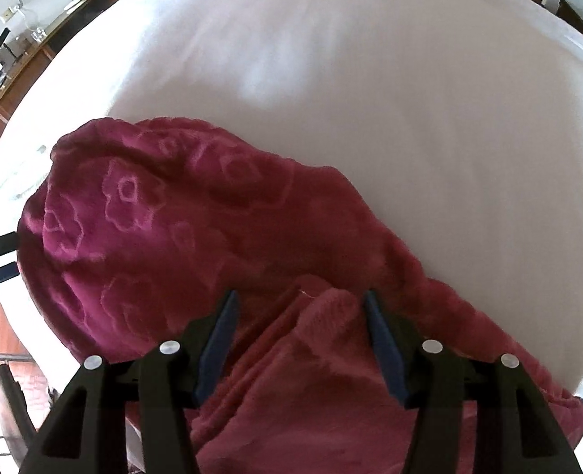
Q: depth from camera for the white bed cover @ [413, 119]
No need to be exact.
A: 21 cm
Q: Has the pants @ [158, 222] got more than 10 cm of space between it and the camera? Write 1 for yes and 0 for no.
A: 1
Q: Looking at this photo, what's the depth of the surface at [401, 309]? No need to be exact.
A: 16 cm
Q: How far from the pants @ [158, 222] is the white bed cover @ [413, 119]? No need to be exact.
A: 22 cm
